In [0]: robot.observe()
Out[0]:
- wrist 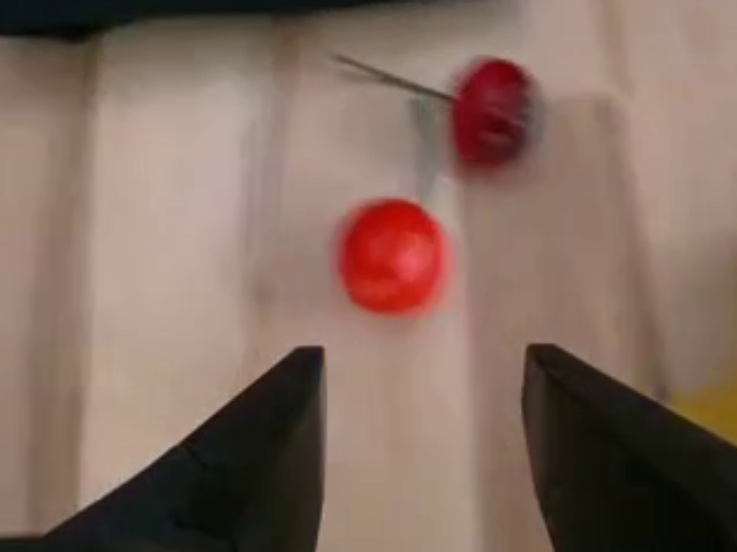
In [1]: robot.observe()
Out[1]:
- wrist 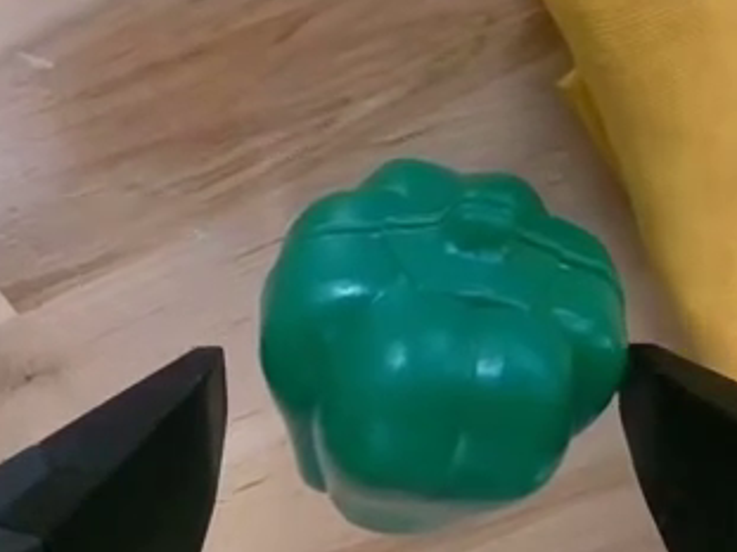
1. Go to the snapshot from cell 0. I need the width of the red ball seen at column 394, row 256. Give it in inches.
1.0 inches.
